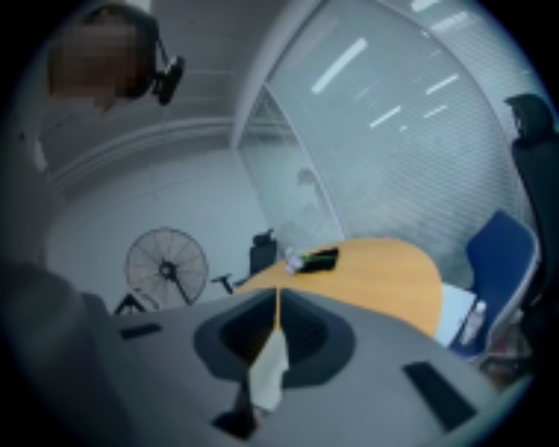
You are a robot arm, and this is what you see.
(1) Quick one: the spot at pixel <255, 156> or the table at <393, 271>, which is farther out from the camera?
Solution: Probably the spot at pixel <255, 156>.
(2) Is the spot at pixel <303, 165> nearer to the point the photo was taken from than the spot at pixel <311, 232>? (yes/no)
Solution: Yes
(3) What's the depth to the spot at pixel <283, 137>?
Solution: 43.0in or so.
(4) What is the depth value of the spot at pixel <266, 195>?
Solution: Approximately 66.0in.
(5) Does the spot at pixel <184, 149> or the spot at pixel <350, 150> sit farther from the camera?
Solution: the spot at pixel <184, 149>
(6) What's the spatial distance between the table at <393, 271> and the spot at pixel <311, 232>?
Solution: I'd say 34.2in.
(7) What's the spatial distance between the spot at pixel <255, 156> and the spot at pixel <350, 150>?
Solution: About 49.8in.
